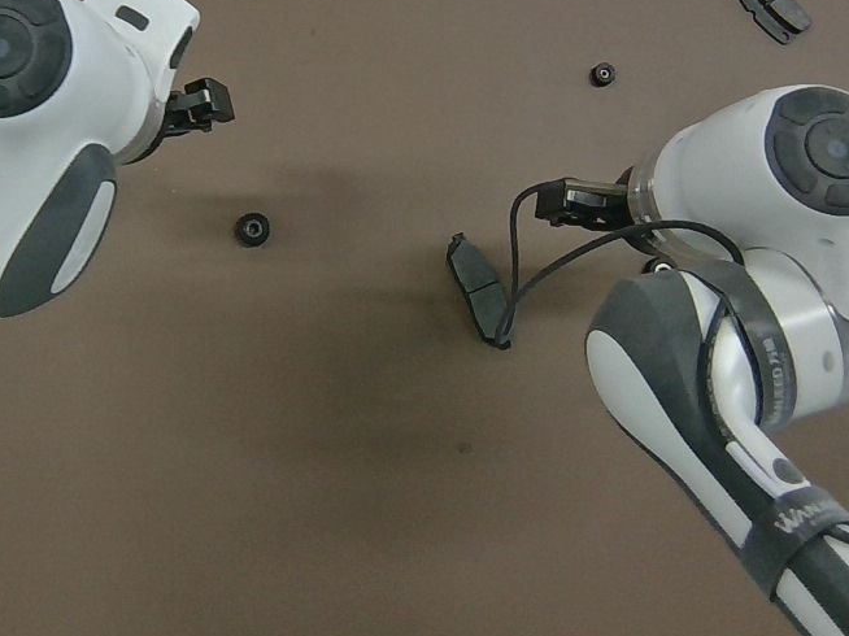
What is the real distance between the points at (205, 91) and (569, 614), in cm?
58.8
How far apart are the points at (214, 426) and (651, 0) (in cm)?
60.9
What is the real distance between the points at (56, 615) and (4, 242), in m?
0.522
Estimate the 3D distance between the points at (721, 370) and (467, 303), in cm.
40.4
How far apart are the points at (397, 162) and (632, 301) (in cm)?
41.1
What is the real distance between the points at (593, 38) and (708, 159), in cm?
42.0
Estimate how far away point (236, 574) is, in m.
0.829
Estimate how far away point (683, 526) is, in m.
0.841
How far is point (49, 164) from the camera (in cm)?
46.0
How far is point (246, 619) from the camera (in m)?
0.824
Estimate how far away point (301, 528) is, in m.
0.838
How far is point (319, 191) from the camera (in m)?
0.886
